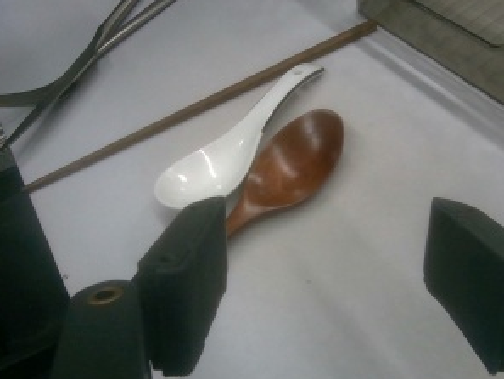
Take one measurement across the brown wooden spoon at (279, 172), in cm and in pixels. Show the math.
Actual size ~ 3.4 cm
Opposite edges: (261, 154), (306, 198)
Size in the image = sqrt((306 - 261)**2 + (198 - 154)**2) = 63 px
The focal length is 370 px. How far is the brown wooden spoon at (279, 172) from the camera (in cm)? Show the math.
Distance from the camera = focal length * actual size / size in the image = 370 * 3.4 / 63 = 20.0 cm
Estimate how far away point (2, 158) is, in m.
1.108
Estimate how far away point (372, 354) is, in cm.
16.0
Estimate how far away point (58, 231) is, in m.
0.209
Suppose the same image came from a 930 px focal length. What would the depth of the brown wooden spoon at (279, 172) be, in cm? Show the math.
Distance from the camera = focal length * actual size / size in the image = 930 * 3.4 / 63 = 50.2 cm
